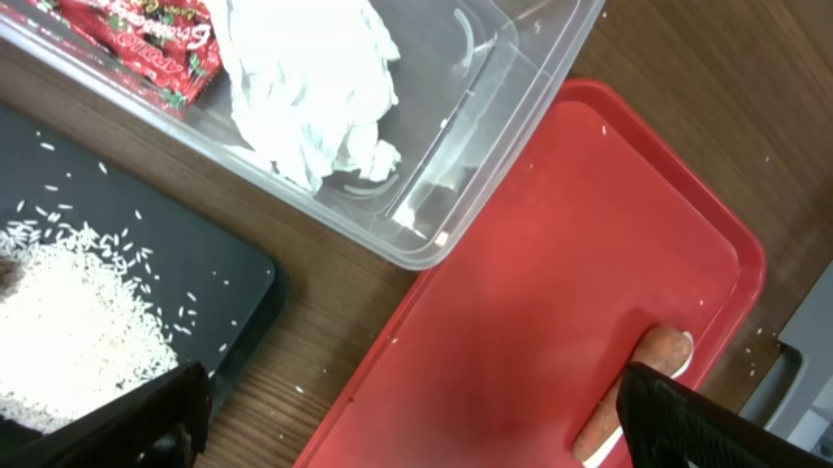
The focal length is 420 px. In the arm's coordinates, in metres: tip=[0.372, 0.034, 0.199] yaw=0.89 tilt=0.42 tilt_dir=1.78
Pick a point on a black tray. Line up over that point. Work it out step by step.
Black tray: at (198, 251)
Where the gripper would land: (334, 242)
Error right in the picture ≈ -0.087 m
Error up in the picture ≈ -0.004 m
Picture right, in the arm's axes = (cos(yaw), sin(yaw)) = (cos(0.89), sin(0.89)) = (0.629, 0.777)
Picture up, in the arm's axes = (-sin(yaw), cos(yaw)) = (-0.777, 0.629)
Move = error right × picture right + error up × picture up = -0.087 × (0.629, 0.777) + (-0.004) × (-0.777, 0.629) = (-0.052, -0.070) m
Target = tip + move = (0.372, 0.034) + (-0.052, -0.070) = (0.320, -0.036) m
Distance to move = √((-0.052)² + (-0.070)²) = 0.087 m
Lined up before the move (within 0.02 m)? 0.087 ≥ 0.02, so no
